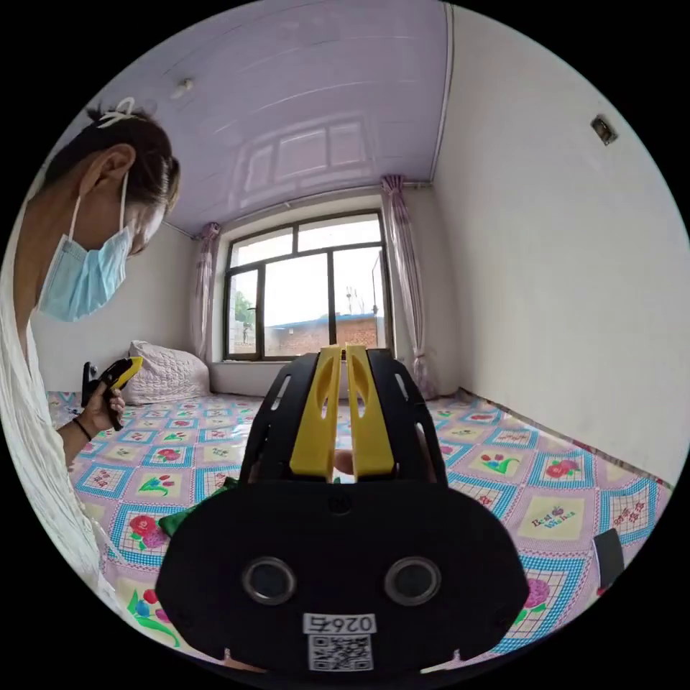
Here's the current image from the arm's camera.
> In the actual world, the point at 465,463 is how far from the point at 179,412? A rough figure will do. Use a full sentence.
Measured point to point, the point at 465,463 and the point at 179,412 are 2.1 m apart.
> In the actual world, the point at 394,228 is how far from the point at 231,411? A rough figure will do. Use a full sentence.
Measured point to point, the point at 394,228 and the point at 231,411 are 2.5 m apart.
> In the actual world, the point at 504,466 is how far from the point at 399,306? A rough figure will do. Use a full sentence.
Measured point to point, the point at 504,466 and the point at 399,306 are 1.8 m apart.
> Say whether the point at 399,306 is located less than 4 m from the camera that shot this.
yes
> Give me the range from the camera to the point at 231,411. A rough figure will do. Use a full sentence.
Looking through the camera, the point at 231,411 is about 1.6 m away.
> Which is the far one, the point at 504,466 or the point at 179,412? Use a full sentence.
Depth comparison of the point at 504,466 and the point at 179,412: the farther is the point at 179,412.
